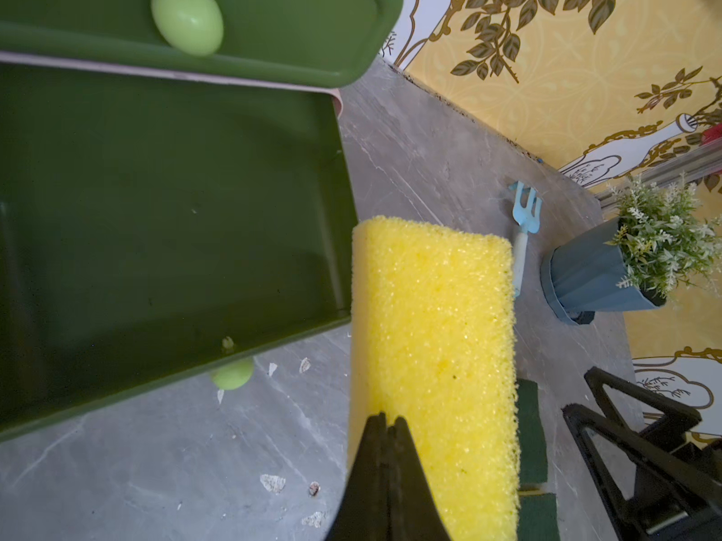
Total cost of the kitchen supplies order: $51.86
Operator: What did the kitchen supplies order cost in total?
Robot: $51.86
Operator: Looking at this photo, is the point seen at (133,210) farther from the camera than the surface at (329,189)?
Robot: no
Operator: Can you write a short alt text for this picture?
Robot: A yellow sponge near a robot's dark gripper, above a grey marbled surface with a dark green tray and patterned wallpaper behind.
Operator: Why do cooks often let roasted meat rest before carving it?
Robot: Resting helps the meat hold on to its juices, so less runs out when it is cut.
Operator: Measure the straight-line distance from the point seen at (133,210) to the surface at (673,205). Use a full sentence.
Robot: A straight line from the point seen at (133,210) to the surface at (673,205) would be 21.6 inches long.
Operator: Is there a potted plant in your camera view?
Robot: Yes, there is a potted plant over on the right side.
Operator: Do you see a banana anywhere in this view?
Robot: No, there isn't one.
